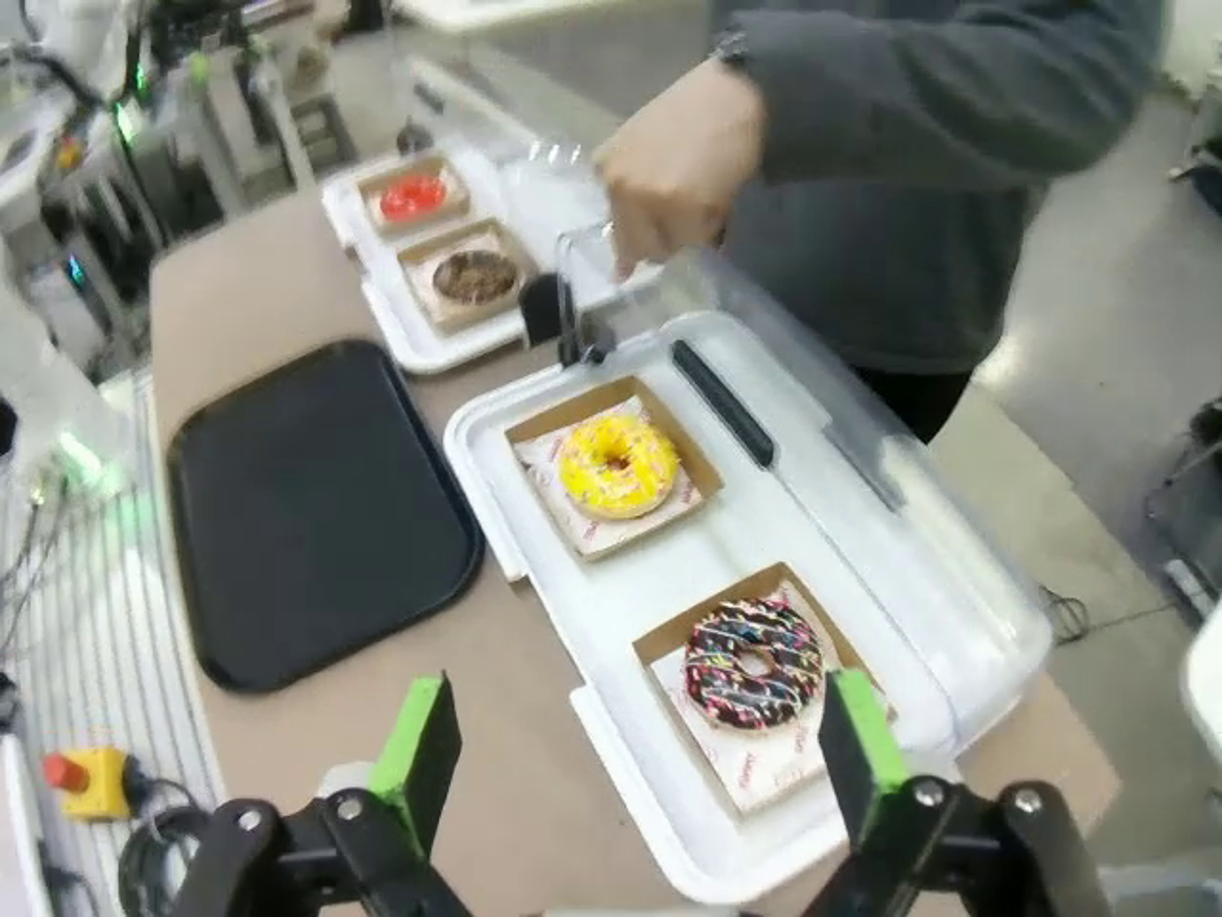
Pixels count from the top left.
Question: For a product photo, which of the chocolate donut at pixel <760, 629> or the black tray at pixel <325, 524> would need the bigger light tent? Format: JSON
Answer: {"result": "the black tray"}

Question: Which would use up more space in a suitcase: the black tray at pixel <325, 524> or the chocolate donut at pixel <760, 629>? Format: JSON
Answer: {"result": "the black tray"}

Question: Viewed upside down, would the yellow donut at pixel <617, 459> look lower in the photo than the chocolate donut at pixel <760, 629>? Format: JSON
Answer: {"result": "yes"}

